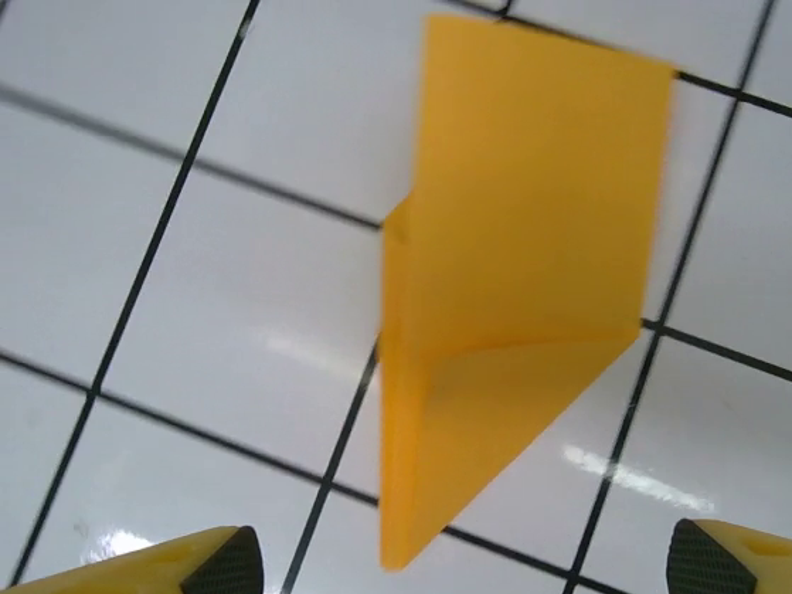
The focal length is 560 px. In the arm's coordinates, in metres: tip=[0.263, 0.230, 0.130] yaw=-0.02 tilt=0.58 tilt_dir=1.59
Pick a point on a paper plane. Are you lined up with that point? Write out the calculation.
Paper plane: at (512, 285)
Spot straight below the gripper: (471, 476)
Error right in the image ≈ 0.017 m
Error up in the image ≈ 0.067 m
Image right, in the arm's axes = (cos(yaw), sin(yaw)) = (cos(-0.02), sin(-0.02)) = (1.000, -0.020)
Image up, in the arm's axes = (-sin(yaw), cos(yaw)) = (0.020, 1.000)
Move = error right × image right + error up × image up = 0.017 × (1.000, -0.020) + 0.067 × (0.020, 1.000) = (0.018, 0.067) m
Goal = tip + move = (0.263, 0.230) + (0.018, 0.067) = (0.281, 0.297) m
Length of the move = √(0.018² + 0.067²) = 0.069 m
Lined up (within 0.02 m)? 0.069 ≥ 0.02, so no
